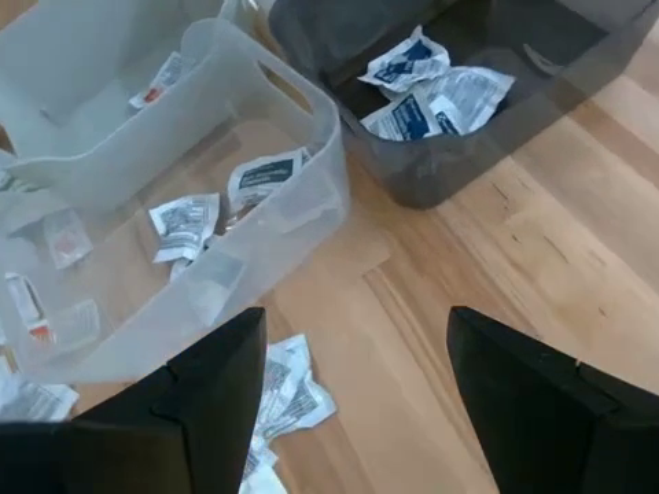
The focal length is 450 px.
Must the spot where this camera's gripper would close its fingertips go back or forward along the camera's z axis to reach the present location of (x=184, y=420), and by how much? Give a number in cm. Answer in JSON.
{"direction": "back", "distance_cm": 5.1}

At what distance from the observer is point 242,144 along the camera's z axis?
1.070 ft

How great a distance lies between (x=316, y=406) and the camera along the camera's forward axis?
0.789 feet

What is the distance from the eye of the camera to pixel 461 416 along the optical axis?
0.737 ft

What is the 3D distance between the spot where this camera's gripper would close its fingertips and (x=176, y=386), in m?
0.053

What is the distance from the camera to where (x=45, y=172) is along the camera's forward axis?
274mm

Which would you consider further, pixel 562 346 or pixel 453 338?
pixel 562 346

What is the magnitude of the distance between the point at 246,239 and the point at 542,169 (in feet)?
0.590

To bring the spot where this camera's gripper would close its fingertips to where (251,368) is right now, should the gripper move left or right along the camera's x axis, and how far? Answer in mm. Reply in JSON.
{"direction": "left", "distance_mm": 24}

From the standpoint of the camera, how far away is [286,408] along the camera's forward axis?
240 millimetres

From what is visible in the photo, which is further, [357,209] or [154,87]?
[154,87]

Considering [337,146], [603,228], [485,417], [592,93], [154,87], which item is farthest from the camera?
[154,87]

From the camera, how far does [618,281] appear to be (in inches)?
9.15

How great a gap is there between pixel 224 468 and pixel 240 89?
0.912 ft

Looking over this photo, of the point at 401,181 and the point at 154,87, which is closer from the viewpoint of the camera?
the point at 401,181

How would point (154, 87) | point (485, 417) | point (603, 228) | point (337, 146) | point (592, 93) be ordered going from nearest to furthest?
point (485, 417)
point (337, 146)
point (603, 228)
point (592, 93)
point (154, 87)

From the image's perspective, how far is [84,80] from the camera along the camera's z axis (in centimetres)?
37.3

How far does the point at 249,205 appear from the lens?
0.297m

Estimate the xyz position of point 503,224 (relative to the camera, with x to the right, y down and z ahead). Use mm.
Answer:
(100, -13, 259)

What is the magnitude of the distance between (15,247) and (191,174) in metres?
0.147

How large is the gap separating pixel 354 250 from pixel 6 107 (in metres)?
0.295

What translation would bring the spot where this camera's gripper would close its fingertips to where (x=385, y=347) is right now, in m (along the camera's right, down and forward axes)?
(0.022, 0.037, 0.138)

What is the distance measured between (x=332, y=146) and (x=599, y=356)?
0.167 metres

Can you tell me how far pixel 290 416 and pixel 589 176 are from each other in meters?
0.217

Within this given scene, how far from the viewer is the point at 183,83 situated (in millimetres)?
287

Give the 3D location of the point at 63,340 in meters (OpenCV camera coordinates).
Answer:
(-0.181, 0.064, 0.298)

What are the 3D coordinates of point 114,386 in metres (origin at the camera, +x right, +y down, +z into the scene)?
(-0.135, 0.088, 0.277)
